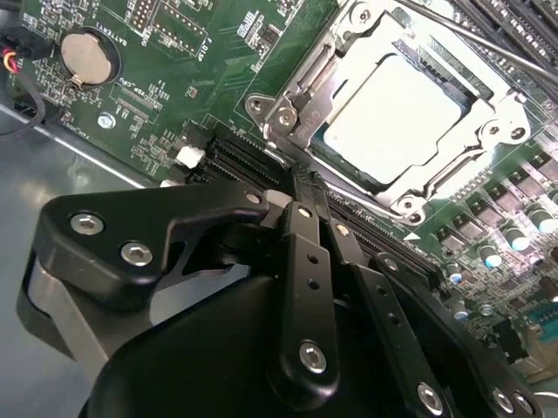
Is the point at <148, 208> further back in the scene than the coin battery at pixel <88, 57>? True or false?
Answer:
false
What's the distance between the cpu cover at pixel <449, 173> and the coin battery at pixel <88, 57>?
Answer:
approximately 15.8 cm
delta depth the point at <160, 162> vs the point at <270, 307>?
Answer:
approximately 8.9 cm
So how far away from us is the cpu cover at pixel <449, 173> in this picture?
Answer:
approximately 15.1 cm
What's the range from the camera to the point at <53, 369>?
Answer:
approximately 23.7 cm
what's the real distance the point at <180, 334> to the point at <270, 307>
Answer:
approximately 2.2 cm
Please report the distance between the lens and the point at <180, 334>.
Answer:
approximately 6.3 cm
